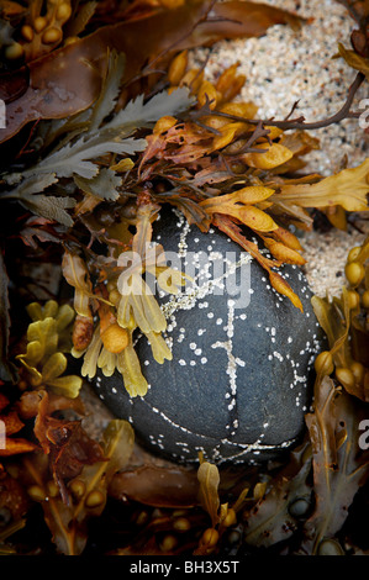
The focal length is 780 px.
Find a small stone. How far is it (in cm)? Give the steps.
Pixel: (223, 358)
Opposite edges: (214, 459), (231, 242)
Span in the image = sqrt((231 - 214)^2 + (459 - 242)^2) = 218 px
Real span ≈ 14.0 cm
Depth = focal length * real span / span in the image = 780 * 14.0 / 218 = 50.1 cm
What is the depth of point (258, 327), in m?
0.496
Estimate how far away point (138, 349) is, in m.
0.510
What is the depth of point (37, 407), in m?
0.510
